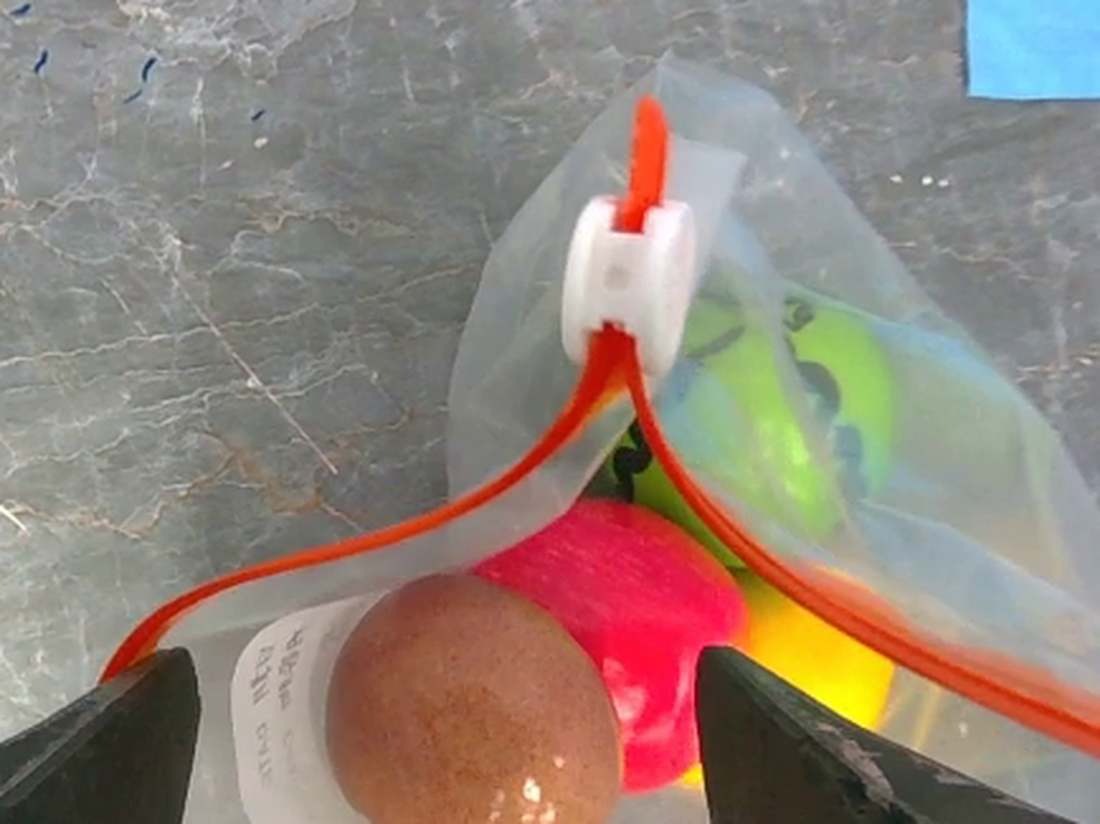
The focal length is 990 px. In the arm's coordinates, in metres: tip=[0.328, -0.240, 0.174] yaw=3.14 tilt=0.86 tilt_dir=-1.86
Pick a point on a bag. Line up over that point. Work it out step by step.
Bag: pixel (893, 457)
Where the gripper would land: (288, 578)
Error right in the image ≈ 0.217 m
Error up in the image ≈ 0.034 m
Image right, in the arm's axes = (cos(yaw), sin(yaw)) = (cos(3.14), sin(3.14)) = (-1.000, 0.002)
Image up, in the arm's axes = (-sin(yaw), cos(yaw)) = (-0.002, -1.000)
Move = error right × image right + error up × image up = 0.217 × (-1.000, 0.002) + 0.034 × (-0.002, -1.000) = (-0.217, -0.034) m
Target = tip + move = (0.328, -0.240) + (-0.217, -0.034) = (0.111, -0.274) m
Length of the move = √((-0.217)² + (-0.034)²) = 0.220 m
Already lined up (within 0.02 m)? 0.220 ≥ 0.02, so no
